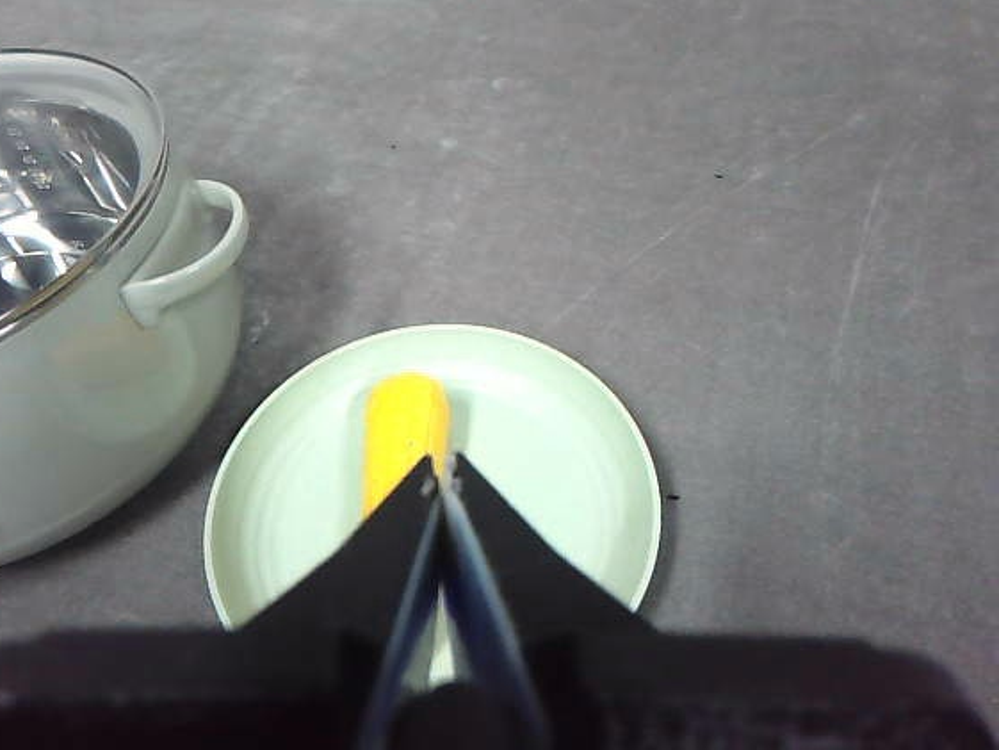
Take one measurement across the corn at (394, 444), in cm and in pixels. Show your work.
Physical span ≈ 3.9 cm
Edge pixels: (364, 443), (448, 446)
Span in pixels = √((448 - 364)² + (446 - 443)²) = 84 px
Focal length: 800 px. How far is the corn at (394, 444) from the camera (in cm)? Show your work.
Distance from the camera = focal length · physical span / span in pixels = 800 · 3.9 / 84 = 37.1 cm
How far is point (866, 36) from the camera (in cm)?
62.3
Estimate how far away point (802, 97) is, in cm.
57.6
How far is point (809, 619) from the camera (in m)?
0.330
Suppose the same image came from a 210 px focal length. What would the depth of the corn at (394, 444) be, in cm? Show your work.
Distance from the camera = focal length · physical span / span in pixels = 210 · 3.9 / 84 = 9.8 cm
